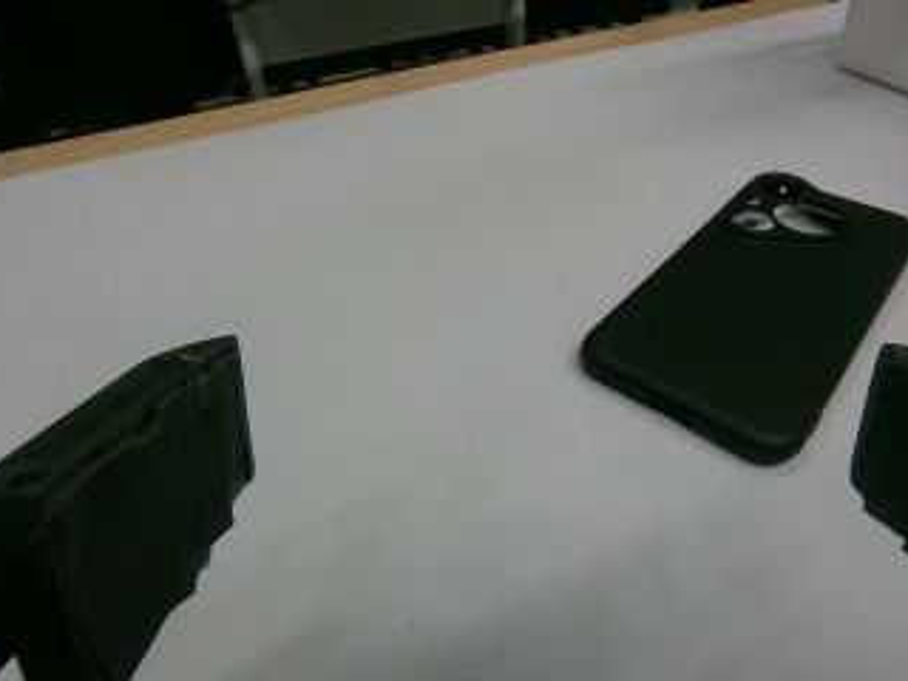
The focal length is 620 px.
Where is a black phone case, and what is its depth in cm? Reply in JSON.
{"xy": [756, 327], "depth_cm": 21.6}
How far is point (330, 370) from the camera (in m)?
0.22
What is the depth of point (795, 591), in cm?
15.6
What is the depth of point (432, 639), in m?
0.15
